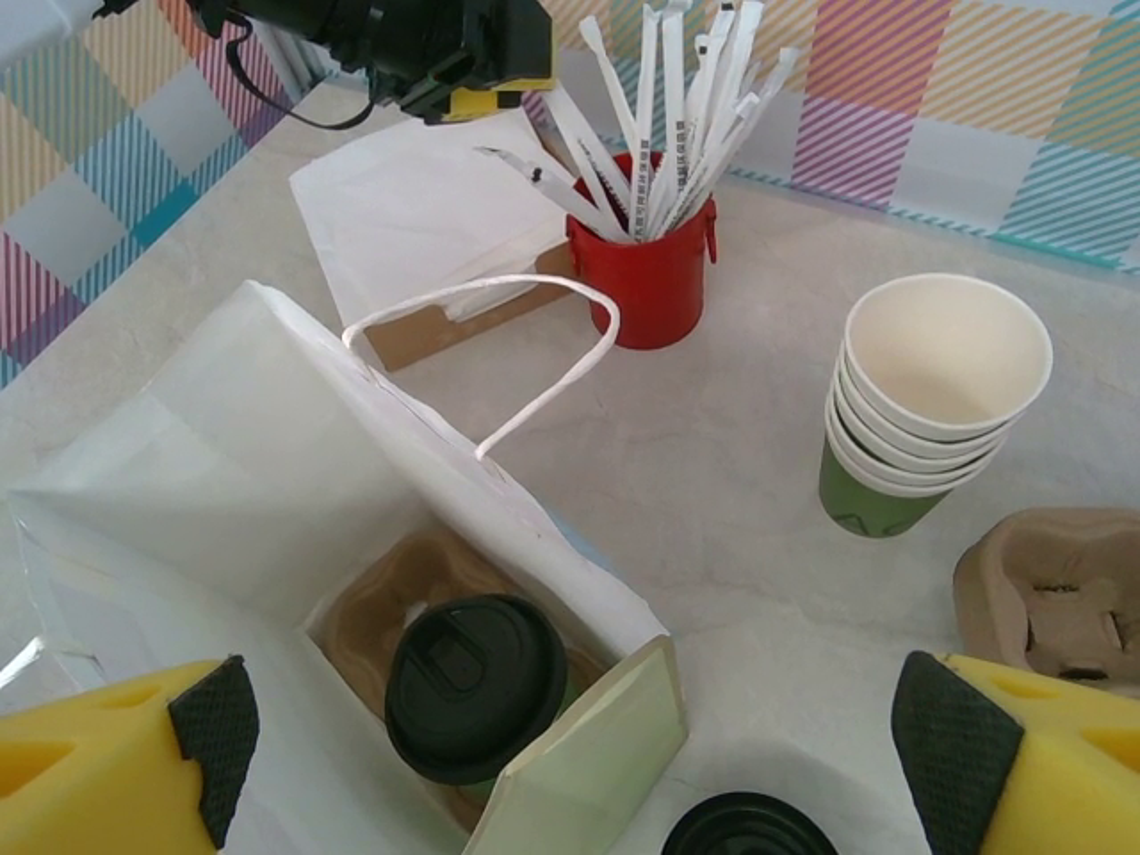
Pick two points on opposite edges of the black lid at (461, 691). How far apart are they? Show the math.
Physical span ≈ 8.7 cm
Edges: (398, 751), (544, 615)
Apparent span = √((544 − 398)² + (751 − 615)²) = 200 px
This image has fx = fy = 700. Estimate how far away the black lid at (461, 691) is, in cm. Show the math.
Depth = focal length × physical span ÷ apparent span = 700 × 8.7 ÷ 200 = 30.4 cm
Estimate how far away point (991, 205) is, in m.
0.558
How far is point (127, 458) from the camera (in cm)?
26.6
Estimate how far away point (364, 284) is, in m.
0.550
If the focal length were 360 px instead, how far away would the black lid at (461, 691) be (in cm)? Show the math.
Depth = focal length × physical span ÷ apparent span = 360 × 8.7 ÷ 200 = 15.7 cm
